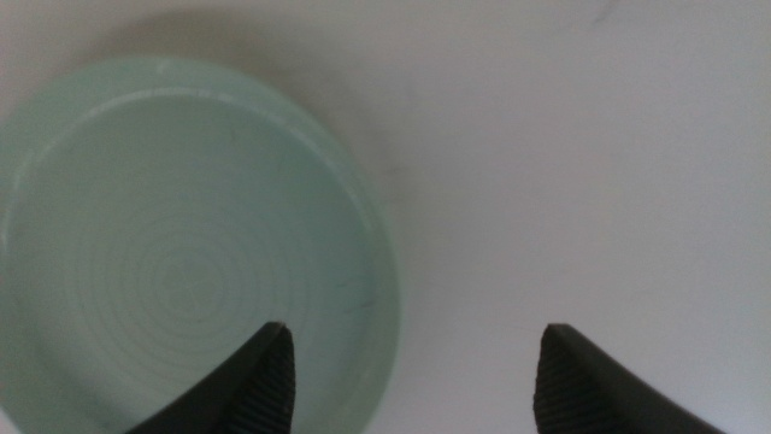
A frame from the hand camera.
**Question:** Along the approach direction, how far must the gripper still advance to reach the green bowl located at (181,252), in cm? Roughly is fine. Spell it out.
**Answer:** eleven centimetres

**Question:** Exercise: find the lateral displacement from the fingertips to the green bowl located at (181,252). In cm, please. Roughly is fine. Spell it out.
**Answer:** left nine centimetres

